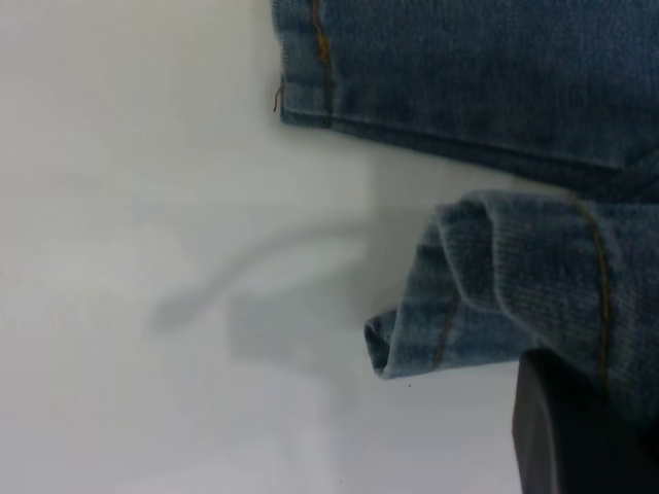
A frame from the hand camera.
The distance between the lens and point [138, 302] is 234mm.
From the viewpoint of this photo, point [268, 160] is 230mm away.
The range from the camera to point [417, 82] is 219mm.
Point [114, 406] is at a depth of 235mm.
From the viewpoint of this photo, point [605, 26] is 212mm away.
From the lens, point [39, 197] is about 235mm away.
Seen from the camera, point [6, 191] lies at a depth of 235mm.
